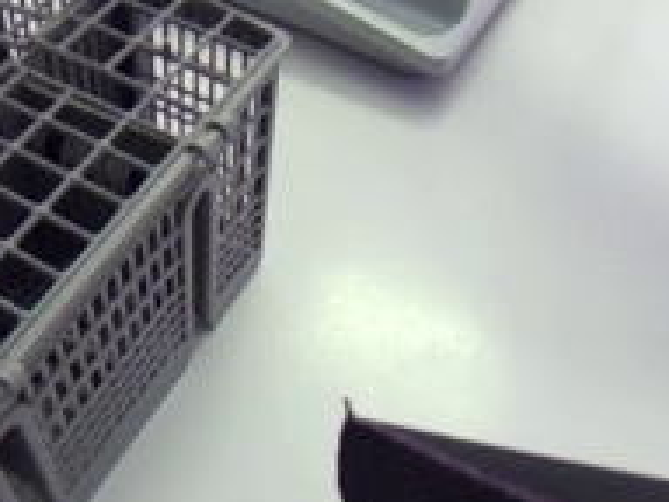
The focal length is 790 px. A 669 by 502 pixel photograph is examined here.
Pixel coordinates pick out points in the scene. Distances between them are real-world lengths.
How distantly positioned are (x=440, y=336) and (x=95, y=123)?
17.7cm

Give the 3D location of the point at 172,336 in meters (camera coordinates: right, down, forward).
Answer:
(-0.059, 0.032, 0.285)

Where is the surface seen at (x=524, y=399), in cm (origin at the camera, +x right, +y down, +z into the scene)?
(8.2, 6.2, 32.5)

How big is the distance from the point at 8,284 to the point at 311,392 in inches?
5.77

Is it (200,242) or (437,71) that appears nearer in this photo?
(200,242)

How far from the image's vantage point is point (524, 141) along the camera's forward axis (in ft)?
1.399

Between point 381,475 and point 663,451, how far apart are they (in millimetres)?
267

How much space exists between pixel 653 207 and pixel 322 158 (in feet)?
0.601

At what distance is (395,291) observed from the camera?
0.352m

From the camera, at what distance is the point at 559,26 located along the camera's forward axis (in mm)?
506

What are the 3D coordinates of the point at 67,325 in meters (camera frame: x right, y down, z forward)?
(-0.070, 0.020, 0.199)

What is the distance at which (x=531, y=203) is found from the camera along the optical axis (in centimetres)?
39.6

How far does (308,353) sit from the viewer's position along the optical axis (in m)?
0.326

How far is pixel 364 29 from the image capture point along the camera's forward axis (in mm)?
418

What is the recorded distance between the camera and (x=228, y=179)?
0.896 ft

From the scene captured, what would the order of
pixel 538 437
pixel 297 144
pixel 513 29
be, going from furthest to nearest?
pixel 513 29, pixel 297 144, pixel 538 437

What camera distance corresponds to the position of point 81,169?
0.213 metres

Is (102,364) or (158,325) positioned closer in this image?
(102,364)

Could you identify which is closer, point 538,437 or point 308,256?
point 538,437

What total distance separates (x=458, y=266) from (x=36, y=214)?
215 millimetres

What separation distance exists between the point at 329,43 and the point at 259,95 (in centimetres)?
20.5

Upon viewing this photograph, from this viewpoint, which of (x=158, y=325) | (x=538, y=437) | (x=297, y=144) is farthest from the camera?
(x=297, y=144)

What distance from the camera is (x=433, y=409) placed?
1.040 feet
